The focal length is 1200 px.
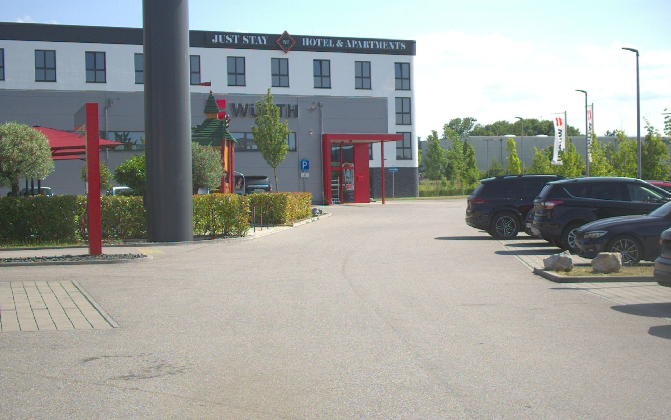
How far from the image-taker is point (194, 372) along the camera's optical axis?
10.3 metres

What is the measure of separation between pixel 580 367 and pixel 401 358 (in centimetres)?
165

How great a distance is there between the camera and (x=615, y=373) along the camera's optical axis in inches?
403

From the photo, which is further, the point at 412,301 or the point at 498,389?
the point at 412,301

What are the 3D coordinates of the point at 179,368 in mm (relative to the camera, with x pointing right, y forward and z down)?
(-1354, 10503, 1414)

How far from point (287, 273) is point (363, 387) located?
1221 cm

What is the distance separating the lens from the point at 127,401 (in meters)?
8.83

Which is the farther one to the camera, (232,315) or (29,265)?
(29,265)

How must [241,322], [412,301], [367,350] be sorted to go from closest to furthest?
[367,350], [241,322], [412,301]

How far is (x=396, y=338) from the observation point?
12.6 meters

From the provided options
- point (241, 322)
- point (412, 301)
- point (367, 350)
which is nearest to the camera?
point (367, 350)

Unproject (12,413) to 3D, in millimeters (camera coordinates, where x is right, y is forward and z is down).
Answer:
(-2257, 8411, 1445)

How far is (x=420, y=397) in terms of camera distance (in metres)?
9.19

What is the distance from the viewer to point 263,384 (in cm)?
962

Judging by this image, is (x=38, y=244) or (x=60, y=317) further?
(x=38, y=244)

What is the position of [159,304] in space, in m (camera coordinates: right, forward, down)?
(-2.37, 16.34, 1.33)

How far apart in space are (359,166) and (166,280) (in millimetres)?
59539

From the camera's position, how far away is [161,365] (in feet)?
35.1

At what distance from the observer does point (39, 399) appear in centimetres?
892

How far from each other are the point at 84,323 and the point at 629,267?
10088 mm

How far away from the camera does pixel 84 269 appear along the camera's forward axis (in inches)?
896

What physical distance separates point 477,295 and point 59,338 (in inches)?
270

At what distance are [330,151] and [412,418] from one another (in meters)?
66.1
